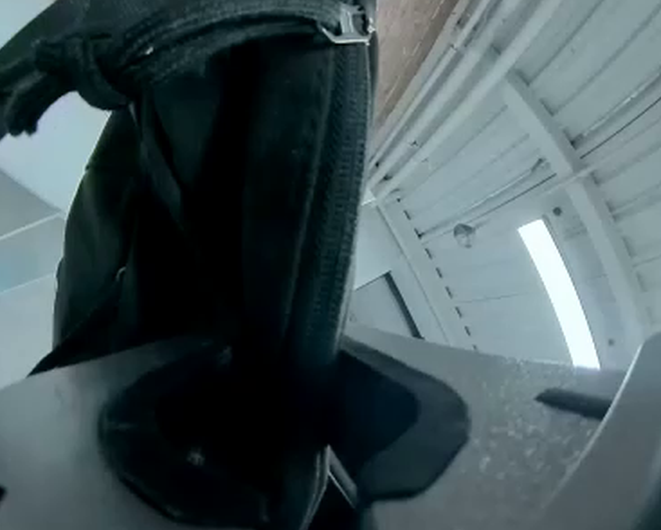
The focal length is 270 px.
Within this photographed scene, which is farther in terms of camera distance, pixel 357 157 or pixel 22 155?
pixel 22 155

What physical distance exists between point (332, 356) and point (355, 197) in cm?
5.3

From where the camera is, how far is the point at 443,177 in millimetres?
2235

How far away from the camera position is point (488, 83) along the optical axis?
1.372 meters

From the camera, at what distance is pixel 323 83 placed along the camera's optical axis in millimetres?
71

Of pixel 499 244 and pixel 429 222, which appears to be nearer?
pixel 499 244

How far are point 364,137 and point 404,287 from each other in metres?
3.217

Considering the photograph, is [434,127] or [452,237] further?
[452,237]

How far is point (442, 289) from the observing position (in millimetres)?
3025

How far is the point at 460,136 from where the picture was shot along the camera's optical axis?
1877 millimetres

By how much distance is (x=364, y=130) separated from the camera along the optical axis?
0.254ft

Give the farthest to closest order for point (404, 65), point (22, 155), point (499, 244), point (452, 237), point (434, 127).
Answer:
point (452, 237) → point (499, 244) → point (434, 127) → point (404, 65) → point (22, 155)

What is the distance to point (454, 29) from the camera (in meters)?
1.218

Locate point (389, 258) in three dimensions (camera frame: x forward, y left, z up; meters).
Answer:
(3.224, -0.684, 0.062)

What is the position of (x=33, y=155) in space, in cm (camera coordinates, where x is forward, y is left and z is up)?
(29.2, 54.9, 16.8)

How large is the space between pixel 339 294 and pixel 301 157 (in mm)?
45

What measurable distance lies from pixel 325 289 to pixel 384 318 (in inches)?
133.88

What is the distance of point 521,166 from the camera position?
1.667 metres

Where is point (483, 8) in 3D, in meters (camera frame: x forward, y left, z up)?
(1.043, -0.964, 1.329)

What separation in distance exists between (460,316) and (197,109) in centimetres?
323.4

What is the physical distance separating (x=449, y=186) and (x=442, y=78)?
0.962m

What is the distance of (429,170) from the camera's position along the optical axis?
7.586 ft

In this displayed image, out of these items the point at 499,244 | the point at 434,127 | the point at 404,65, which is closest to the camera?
the point at 404,65
